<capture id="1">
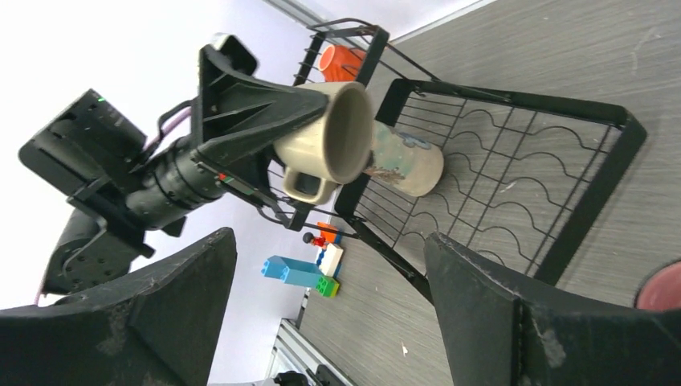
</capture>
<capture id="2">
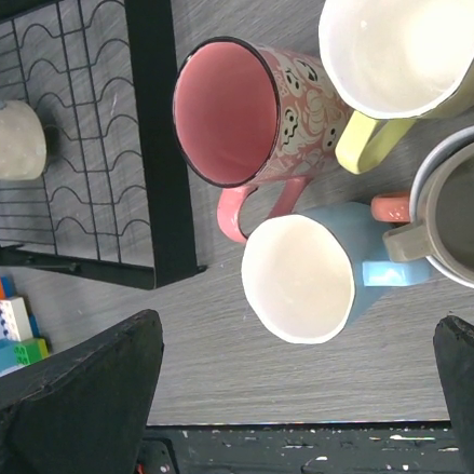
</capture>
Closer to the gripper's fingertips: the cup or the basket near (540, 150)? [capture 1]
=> the cup
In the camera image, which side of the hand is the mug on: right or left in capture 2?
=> left
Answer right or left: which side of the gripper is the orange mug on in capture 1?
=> right
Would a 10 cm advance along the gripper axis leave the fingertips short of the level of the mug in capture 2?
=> yes
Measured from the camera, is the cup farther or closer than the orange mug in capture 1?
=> closer
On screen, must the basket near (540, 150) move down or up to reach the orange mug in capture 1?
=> up
